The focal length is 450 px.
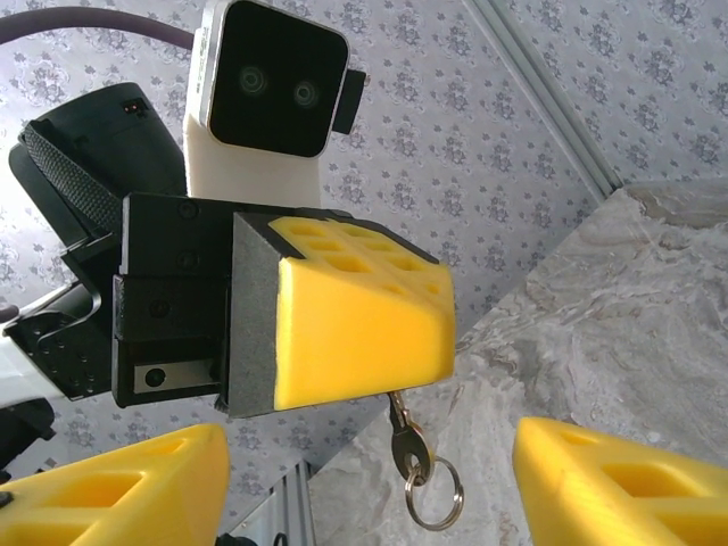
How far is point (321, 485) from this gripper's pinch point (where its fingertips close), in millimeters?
651

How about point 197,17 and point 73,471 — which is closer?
point 73,471

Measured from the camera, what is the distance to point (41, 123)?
0.176 meters

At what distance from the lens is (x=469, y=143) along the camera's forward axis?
732 mm

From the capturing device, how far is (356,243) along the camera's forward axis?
0.368 feet

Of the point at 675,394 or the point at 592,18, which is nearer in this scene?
the point at 675,394

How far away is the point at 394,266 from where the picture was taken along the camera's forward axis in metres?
0.104

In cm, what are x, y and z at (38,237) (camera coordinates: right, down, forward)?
(-44.0, -4.7, 59.0)

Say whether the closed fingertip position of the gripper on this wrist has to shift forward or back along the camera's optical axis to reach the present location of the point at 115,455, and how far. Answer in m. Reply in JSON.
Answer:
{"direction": "back", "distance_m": 0.018}

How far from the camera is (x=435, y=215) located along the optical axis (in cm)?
73.6

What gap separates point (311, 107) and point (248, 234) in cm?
5.6

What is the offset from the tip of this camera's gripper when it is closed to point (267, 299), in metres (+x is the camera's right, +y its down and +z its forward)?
(-0.023, -0.030, 0.006)

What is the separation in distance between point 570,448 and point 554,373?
0.486m

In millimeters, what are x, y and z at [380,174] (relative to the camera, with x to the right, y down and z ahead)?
(22, -156, 707)

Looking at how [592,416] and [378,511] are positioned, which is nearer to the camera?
[592,416]

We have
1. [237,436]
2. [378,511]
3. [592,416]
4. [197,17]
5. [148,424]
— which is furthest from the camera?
[237,436]

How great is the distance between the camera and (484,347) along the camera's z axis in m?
0.655

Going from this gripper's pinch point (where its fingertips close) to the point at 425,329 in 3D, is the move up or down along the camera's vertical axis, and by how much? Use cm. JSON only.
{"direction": "up", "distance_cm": 2.5}

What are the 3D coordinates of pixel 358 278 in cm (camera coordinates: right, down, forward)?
(-0.2, 0.1, 9.1)

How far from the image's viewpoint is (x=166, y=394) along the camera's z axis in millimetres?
136

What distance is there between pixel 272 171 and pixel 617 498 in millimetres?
125

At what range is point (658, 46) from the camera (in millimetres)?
514

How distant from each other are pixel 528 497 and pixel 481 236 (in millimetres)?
701

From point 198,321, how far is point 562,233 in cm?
78.0

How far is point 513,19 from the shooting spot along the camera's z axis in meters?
0.682

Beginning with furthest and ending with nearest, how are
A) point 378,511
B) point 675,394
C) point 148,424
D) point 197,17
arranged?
1. point 148,424
2. point 197,17
3. point 378,511
4. point 675,394

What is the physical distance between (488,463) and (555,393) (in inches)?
4.24
